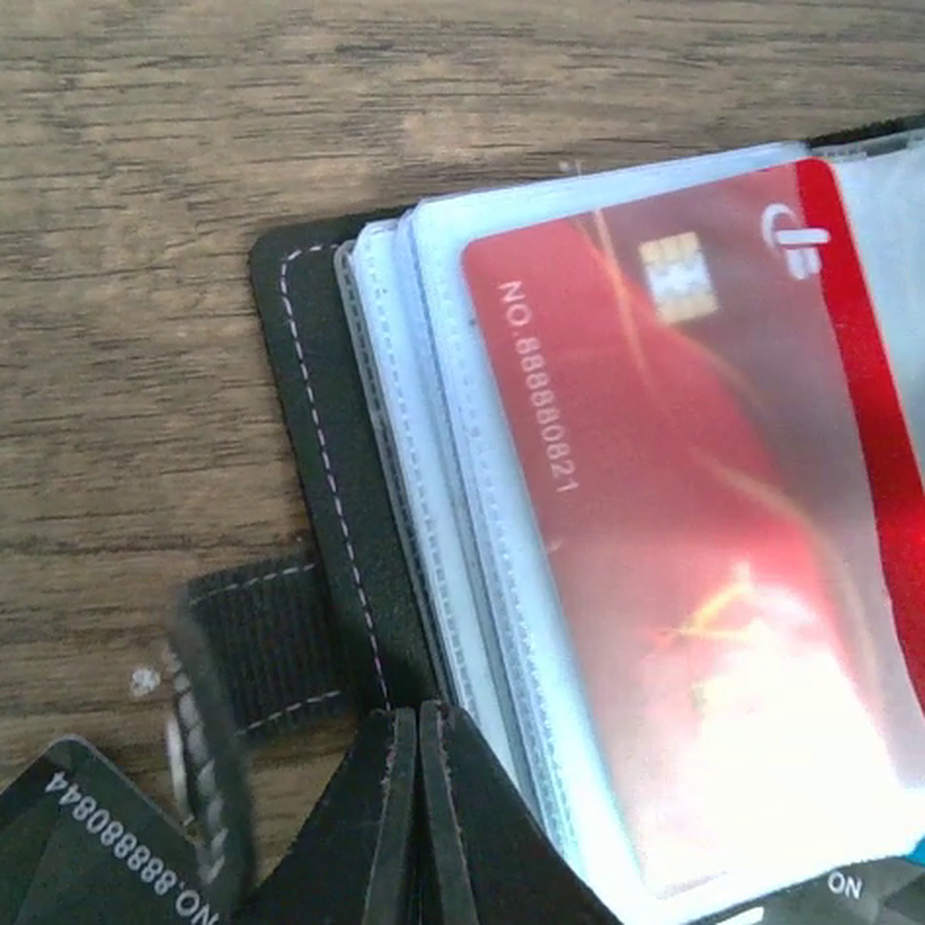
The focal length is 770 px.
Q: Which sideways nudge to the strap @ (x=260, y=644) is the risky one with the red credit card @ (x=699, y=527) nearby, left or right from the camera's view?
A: right
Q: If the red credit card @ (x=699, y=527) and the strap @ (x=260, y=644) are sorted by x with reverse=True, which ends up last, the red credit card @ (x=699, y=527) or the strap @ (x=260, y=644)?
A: the strap
